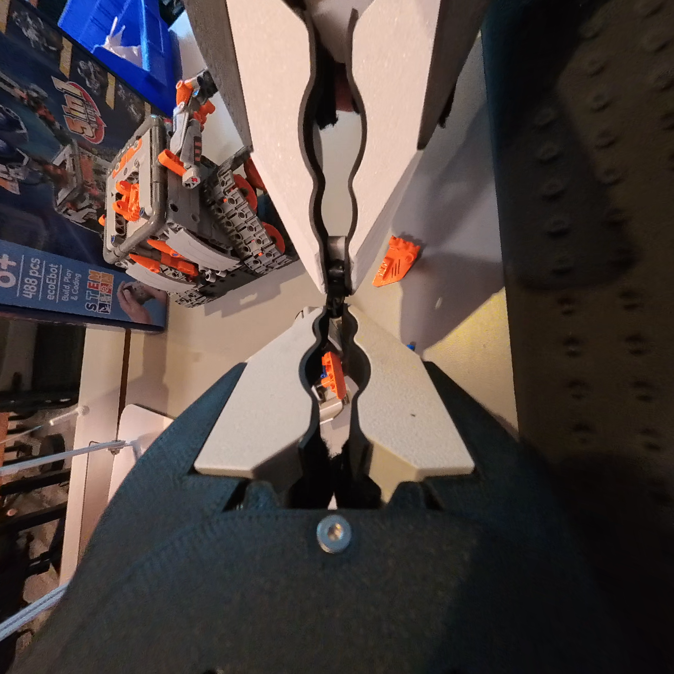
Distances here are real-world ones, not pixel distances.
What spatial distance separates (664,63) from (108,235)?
1.210ft

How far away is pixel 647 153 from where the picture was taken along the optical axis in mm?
139

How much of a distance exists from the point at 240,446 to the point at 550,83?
9.63 inches

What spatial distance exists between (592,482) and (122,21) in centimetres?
80.6

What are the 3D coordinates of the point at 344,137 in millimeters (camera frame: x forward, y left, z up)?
(264, -7, 186)

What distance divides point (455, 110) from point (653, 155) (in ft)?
0.417

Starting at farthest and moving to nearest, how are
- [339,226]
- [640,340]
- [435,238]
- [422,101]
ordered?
[339,226] > [435,238] > [640,340] > [422,101]

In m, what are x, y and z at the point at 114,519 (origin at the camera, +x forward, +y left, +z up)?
(0.055, 0.043, -0.035)

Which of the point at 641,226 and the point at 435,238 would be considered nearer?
the point at 641,226

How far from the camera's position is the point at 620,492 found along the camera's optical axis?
0.131 metres

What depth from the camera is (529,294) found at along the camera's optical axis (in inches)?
6.23

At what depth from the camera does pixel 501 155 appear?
0.578 ft

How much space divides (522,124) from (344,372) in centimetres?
20.0

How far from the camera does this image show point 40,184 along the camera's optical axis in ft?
0.936

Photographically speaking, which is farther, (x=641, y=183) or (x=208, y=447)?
(x=641, y=183)

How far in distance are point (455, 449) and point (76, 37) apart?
80.3 centimetres

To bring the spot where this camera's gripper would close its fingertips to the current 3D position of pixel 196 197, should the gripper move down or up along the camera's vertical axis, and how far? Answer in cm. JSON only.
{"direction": "up", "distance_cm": 9.5}

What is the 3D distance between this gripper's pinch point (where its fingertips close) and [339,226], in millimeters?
135

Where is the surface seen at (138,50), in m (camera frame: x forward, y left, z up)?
(0.453, 0.318, 0.460)

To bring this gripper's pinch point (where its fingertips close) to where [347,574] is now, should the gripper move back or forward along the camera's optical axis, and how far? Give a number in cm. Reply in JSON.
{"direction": "back", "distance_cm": 10.7}

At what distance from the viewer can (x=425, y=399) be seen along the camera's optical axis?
3.17 inches

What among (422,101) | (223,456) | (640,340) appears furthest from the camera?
(640,340)

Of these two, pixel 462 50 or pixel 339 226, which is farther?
pixel 339 226

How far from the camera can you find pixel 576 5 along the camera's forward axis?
16.0cm

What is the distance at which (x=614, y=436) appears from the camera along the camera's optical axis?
0.134m

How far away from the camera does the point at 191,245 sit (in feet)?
0.718

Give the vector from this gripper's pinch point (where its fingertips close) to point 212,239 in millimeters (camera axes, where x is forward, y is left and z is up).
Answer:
(89, 106, 68)
